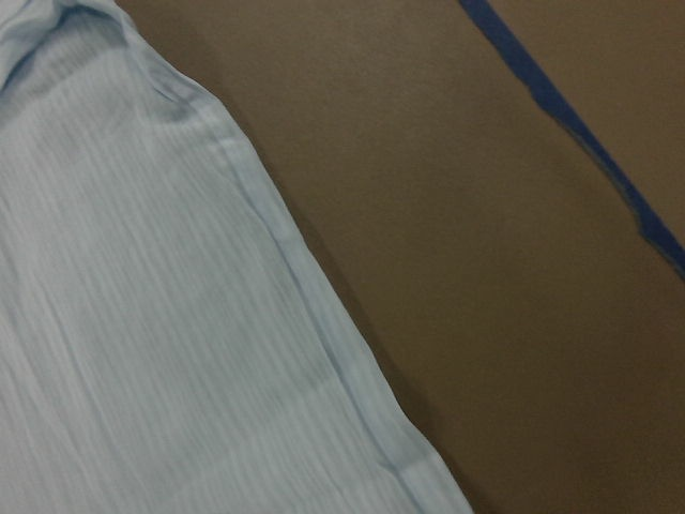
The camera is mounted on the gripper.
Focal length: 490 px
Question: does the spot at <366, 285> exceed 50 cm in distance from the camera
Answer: No

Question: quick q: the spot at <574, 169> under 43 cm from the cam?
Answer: Yes

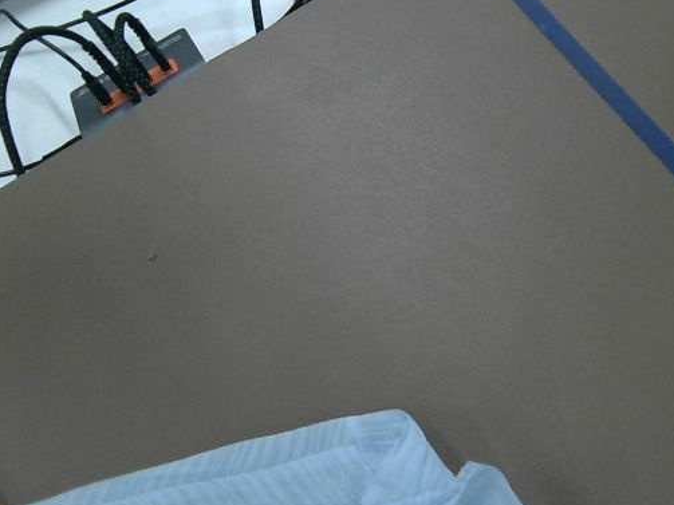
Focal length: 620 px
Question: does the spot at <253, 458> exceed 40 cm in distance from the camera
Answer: No

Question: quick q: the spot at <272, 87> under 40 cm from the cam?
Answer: Yes

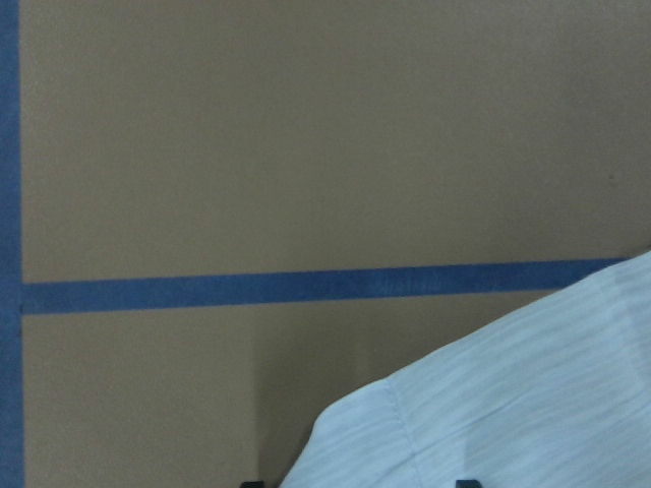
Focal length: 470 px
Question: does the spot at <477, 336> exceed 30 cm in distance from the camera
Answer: No

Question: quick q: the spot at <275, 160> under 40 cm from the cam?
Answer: Yes

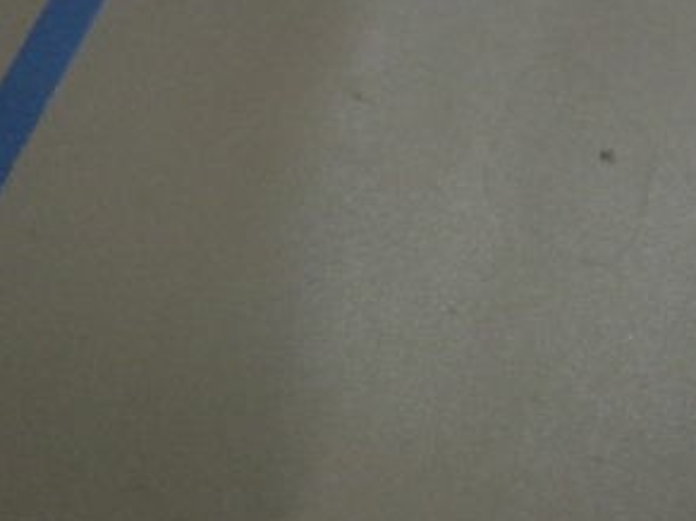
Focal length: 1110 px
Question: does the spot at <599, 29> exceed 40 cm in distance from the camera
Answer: No

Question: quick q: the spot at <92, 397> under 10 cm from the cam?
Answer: No

